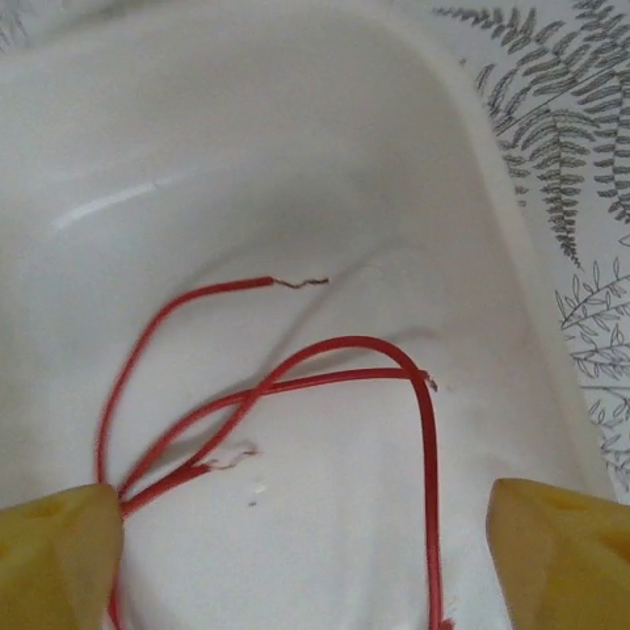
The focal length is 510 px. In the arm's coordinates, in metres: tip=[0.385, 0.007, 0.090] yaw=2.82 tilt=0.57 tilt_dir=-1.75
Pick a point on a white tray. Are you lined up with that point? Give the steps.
White tray: at (185, 145)
Spot straight below the gripper: (324, 452)
Gap right in the image ≈ -0.046 m
Gap up in the image ≈ 0.107 m
Image right, in the arm's axes = (cos(yaw), sin(yaw)) = (cos(2.82), sin(2.82)) = (-0.949, 0.316)
Image up, in the arm's axes = (-sin(yaw), cos(yaw)) = (-0.316, -0.949)
Move = gap right × image right + gap up × image up = -0.046 × (-0.949, 0.316) + 0.107 × (-0.316, -0.949) = (0.010, -0.116) m
Target = tip + move = (0.385, 0.007) + (0.010, -0.116) = (0.395, -0.109) m
Length of the move = √(0.010² + (-0.116)²) = 0.116 m
Lined up (within 0.02 m)? 0.116 ≥ 0.02, so no
